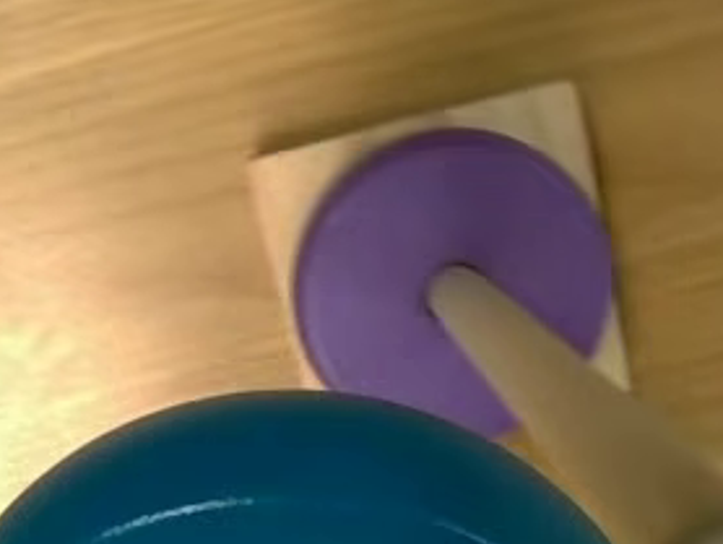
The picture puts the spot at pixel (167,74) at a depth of 26.7 cm.
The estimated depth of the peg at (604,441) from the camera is 13.7 cm.
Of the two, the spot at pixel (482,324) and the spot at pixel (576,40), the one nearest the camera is the spot at pixel (482,324).
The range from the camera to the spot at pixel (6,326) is 27.4 cm.
